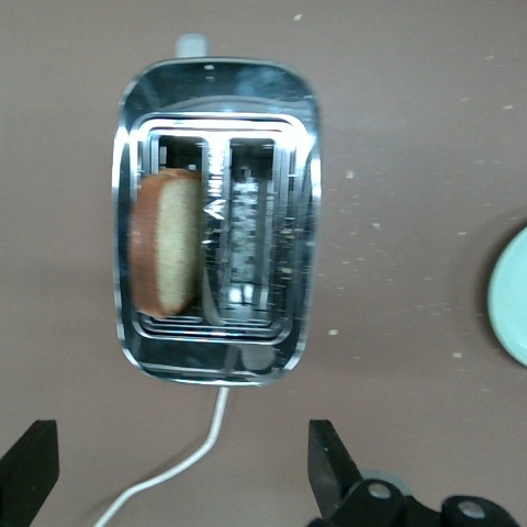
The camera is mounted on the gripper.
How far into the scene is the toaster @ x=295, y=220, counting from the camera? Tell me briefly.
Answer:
It's about 0.311 meters away.
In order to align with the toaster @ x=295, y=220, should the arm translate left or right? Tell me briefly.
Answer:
My answer: right.
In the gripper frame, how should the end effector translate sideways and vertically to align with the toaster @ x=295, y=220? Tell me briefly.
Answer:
It's 0.072 meters to the right and 0.084 meters up.
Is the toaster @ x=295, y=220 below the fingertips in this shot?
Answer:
No.
